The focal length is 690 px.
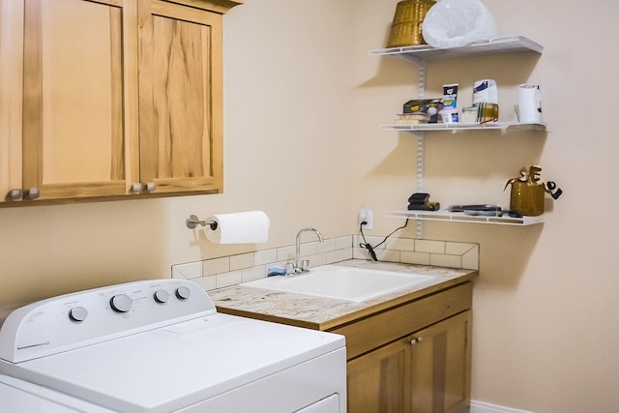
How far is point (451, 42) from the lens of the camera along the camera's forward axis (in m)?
3.14

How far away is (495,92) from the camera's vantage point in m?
3.17

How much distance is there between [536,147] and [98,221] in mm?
2003

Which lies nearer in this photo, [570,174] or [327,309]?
[327,309]

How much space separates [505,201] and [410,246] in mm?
555

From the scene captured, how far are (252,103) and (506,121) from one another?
121 centimetres

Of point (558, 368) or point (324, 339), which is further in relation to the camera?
point (558, 368)

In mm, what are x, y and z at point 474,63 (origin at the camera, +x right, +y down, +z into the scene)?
(808, -701, 3371)

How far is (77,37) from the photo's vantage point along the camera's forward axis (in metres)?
1.89

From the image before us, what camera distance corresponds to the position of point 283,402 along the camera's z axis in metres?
1.89

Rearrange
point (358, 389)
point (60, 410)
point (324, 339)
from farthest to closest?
1. point (358, 389)
2. point (324, 339)
3. point (60, 410)

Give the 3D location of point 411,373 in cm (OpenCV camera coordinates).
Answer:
(43, 71, 290)

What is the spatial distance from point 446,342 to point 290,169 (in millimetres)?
1093

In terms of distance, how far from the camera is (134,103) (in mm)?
2055

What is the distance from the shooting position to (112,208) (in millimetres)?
2445

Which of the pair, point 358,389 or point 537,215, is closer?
point 358,389

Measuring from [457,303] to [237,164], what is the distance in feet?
4.06

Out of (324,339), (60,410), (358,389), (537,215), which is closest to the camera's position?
(60,410)

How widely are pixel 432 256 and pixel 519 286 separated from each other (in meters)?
0.46

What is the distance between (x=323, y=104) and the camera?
3.53 m

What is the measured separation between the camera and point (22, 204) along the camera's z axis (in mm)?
1821

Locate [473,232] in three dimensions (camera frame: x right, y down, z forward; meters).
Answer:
(0.81, 0.13, 3.42)

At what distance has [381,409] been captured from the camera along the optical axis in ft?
8.80
